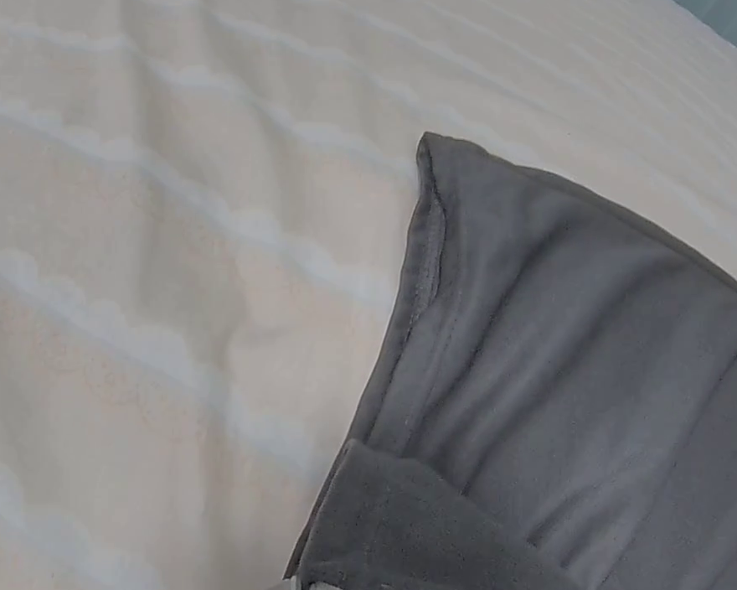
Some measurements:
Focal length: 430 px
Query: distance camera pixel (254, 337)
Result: 16.8 centimeters
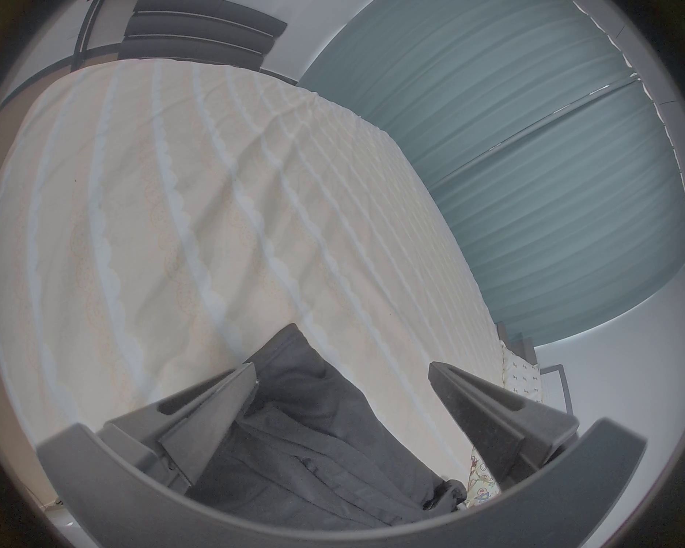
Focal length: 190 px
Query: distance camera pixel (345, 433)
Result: 16.6 centimeters
